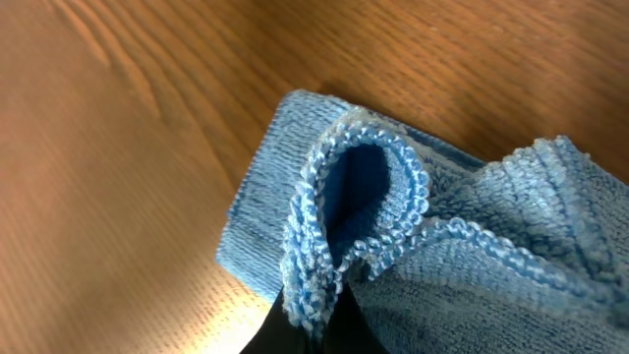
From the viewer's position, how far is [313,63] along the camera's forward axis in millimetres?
184

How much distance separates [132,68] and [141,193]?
0.087 metres

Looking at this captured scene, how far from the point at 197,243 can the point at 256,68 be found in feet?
0.360

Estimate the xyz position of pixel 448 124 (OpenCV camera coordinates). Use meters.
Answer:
(0.069, -0.026, 0.161)

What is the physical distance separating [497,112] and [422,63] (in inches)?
1.79

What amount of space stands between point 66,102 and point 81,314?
0.146 meters

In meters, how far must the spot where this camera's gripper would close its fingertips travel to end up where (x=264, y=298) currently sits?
0.084

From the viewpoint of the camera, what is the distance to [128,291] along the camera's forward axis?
0.192 m

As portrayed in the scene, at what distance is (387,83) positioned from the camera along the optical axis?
0.564 ft

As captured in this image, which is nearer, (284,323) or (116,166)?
(284,323)

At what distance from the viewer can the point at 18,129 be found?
234 millimetres

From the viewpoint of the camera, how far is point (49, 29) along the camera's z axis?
0.792 feet

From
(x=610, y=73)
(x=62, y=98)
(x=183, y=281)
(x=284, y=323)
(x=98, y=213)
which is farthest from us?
(x=62, y=98)

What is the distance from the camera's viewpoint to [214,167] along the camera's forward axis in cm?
19.0

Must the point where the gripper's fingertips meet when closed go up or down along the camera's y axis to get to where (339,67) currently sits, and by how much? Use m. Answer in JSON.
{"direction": "up", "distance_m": 0.096}

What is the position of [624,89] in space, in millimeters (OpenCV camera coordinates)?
(143, -39, 145)

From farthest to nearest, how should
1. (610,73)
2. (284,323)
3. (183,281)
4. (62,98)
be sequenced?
(62,98)
(183,281)
(610,73)
(284,323)

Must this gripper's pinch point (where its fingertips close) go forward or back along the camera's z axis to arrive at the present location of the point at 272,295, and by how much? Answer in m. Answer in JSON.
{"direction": "forward", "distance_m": 0.070}

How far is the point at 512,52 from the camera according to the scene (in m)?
0.159

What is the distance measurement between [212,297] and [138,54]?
16.8 centimetres

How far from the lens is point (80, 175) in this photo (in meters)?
0.214

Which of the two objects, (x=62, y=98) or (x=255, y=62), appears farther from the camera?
(x=62, y=98)

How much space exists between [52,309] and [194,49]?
7.51 inches

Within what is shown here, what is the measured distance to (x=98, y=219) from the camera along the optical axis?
205 mm

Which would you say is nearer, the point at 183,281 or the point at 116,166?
the point at 183,281

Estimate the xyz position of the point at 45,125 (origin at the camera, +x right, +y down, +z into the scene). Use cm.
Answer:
(-19.2, -3.6, 22.8)

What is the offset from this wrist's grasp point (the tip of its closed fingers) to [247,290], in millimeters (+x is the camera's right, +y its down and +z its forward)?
(-35, 28, 80)
